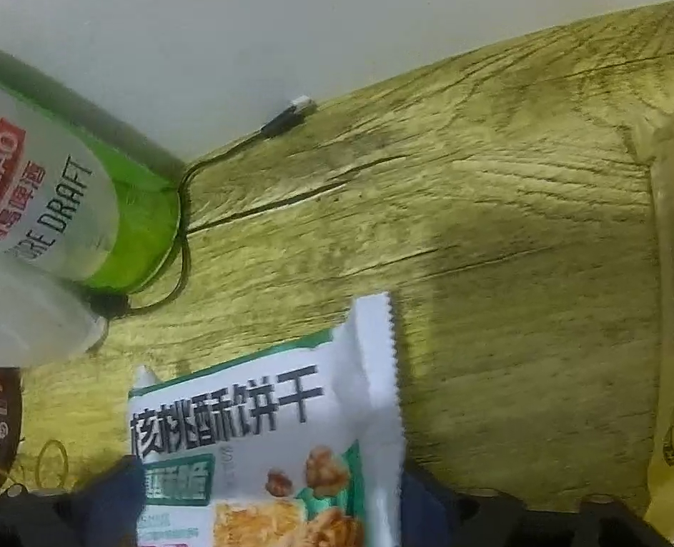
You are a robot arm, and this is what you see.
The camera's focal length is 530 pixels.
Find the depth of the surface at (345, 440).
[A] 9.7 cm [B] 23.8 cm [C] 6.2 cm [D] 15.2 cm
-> [D]
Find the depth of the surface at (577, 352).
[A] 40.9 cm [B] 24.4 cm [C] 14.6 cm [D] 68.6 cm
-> [C]
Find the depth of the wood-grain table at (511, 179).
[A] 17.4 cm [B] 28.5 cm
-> [A]
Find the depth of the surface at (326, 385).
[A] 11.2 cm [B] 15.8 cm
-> [B]
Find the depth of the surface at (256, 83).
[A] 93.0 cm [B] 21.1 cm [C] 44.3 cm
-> [B]
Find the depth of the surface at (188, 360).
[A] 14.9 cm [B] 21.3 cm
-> [B]
